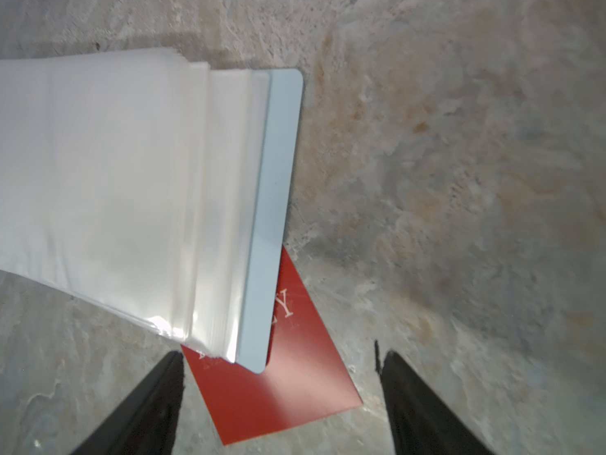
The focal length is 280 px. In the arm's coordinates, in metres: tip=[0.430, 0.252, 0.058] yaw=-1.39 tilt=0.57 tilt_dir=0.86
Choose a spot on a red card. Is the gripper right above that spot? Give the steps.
Red card: at (303, 389)
Spot straight below the gripper: (324, 315)
Error right in the image: about -0.011 m
Error up in the image: about -0.039 m
Image right, in the arm's axes = (cos(yaw), sin(yaw)) = (cos(-1.39), sin(-1.39)) = (0.180, -0.984)
Image up, in the arm's axes = (-sin(yaw), cos(yaw)) = (0.984, 0.180)
Move = error right * image right + error up * image up = -0.011 * (0.180, -0.984) + (-0.039) * (0.984, 0.180) = (-0.040, 0.004) m
Target = tip + move = (0.430, 0.252) + (-0.040, 0.004) = (0.390, 0.256) m
Distance to move = sqrt((-0.040)^2 + 0.004^2) = 0.040 m
Lined up (within 0.02 m)? 0.040 >= 0.02, so no
